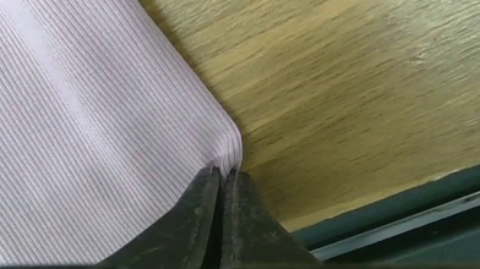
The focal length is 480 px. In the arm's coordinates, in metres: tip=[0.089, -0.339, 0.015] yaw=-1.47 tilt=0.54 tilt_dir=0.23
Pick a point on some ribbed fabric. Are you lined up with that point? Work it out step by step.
Ribbed fabric: at (30, 121)
Spot straight below the gripper: (227, 174)
Error right in the image ≈ -0.060 m
Error up in the image ≈ 0.019 m
Image right, in the arm's axes = (cos(yaw), sin(yaw)) = (cos(-1.47), sin(-1.47)) = (0.101, -0.995)
Image up, in the arm's axes = (-sin(yaw), cos(yaw)) = (0.995, 0.101)
Move = error right * image right + error up * image up = -0.060 * (0.101, -0.995) + 0.019 * (0.995, 0.101) = (0.013, 0.062) m
Goal = tip + move = (0.089, -0.339) + (0.013, 0.062) = (0.102, -0.277) m
Length of the move = sqrt(0.013^2 + 0.062^2) = 0.063 m
Lined up (within 0.02 m)? 0.063 >= 0.02, so no
